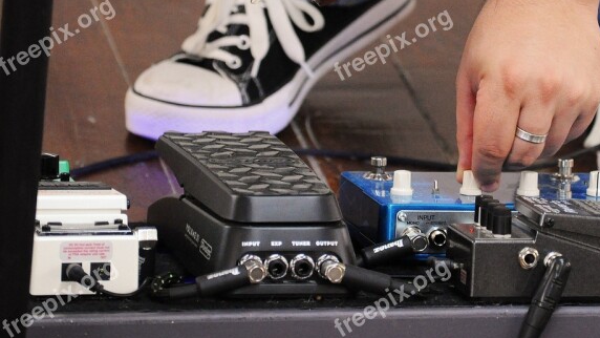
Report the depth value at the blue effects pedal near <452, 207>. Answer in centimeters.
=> That's 99.7 cm.
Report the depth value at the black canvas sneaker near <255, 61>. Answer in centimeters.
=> That's 136.7 cm.
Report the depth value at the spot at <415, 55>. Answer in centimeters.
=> That's 161.9 cm.
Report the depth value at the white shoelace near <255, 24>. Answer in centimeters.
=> That's 137.8 cm.
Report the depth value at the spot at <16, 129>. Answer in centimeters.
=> That's 78.5 cm.
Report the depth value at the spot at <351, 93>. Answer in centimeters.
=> That's 150.6 cm.
